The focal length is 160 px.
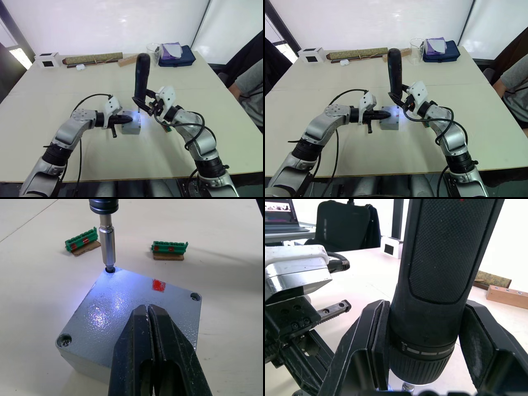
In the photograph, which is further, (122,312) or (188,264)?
(188,264)

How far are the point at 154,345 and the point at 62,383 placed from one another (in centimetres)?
7.8

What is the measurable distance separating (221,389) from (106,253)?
128mm

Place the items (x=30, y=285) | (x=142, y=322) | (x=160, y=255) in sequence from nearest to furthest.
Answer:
(x=142, y=322) → (x=30, y=285) → (x=160, y=255)

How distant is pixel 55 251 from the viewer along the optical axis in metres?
0.195

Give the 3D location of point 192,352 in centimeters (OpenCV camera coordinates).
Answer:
(2.3, 2.2, 6.3)

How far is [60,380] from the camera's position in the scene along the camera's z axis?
4.17 inches

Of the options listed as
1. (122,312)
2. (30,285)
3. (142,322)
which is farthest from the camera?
(30,285)

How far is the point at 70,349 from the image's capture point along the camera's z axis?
0.088 metres

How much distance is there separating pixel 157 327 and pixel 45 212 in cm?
26.8

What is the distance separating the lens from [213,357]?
12.4 centimetres

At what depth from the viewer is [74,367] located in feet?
0.344

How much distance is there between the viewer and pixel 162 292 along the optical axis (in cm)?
11.9

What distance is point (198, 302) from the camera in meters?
0.115

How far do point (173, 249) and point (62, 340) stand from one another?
165 millimetres

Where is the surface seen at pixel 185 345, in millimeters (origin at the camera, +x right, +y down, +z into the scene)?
(22, 19, 65)

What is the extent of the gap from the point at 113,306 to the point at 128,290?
1.8 cm

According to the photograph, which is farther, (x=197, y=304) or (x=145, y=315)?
(x=197, y=304)

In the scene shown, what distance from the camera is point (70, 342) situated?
9.1 cm

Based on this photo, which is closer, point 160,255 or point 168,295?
point 168,295

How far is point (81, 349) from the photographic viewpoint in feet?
0.289

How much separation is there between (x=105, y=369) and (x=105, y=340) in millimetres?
15

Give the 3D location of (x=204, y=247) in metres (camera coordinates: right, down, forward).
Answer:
(0.102, -0.070, 0.228)
